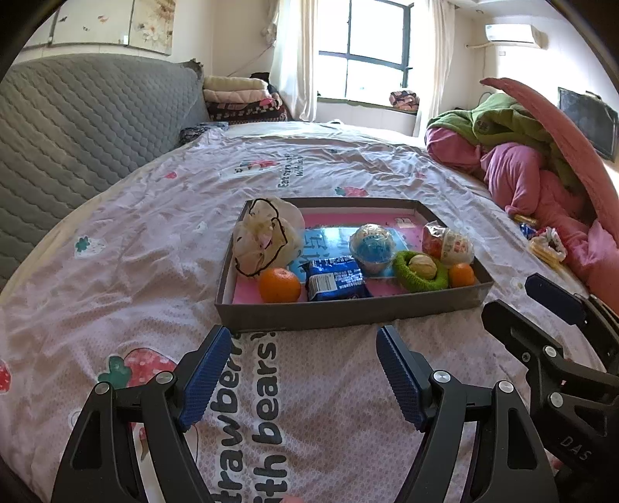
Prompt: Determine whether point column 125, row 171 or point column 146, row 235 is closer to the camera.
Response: point column 146, row 235

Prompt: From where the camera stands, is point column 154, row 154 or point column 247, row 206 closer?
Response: point column 247, row 206

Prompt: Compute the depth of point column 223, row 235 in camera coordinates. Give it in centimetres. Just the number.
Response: 33.4

